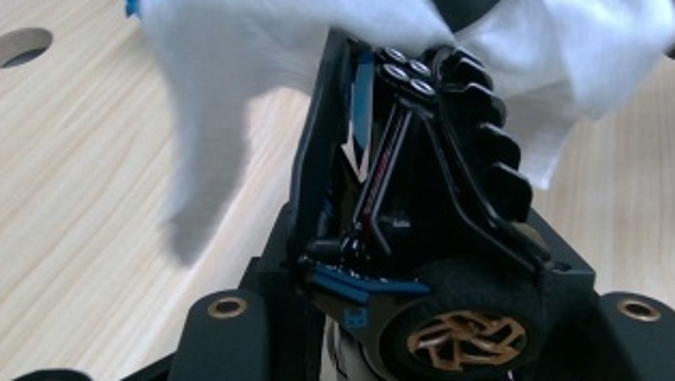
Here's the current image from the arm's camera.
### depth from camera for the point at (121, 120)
The camera is separated from the point at (121, 120) by 0.294 m.

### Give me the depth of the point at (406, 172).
The point at (406, 172) sits 0.075 m from the camera.

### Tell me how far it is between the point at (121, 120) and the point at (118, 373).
The Euclidean distance from the point at (121, 120) to the point at (118, 373) measures 0.160 m.

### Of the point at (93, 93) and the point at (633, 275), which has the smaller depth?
In the comparison between the point at (93, 93) and the point at (633, 275), the closer to the camera is the point at (633, 275).

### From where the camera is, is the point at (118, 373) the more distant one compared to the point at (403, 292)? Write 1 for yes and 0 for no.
1

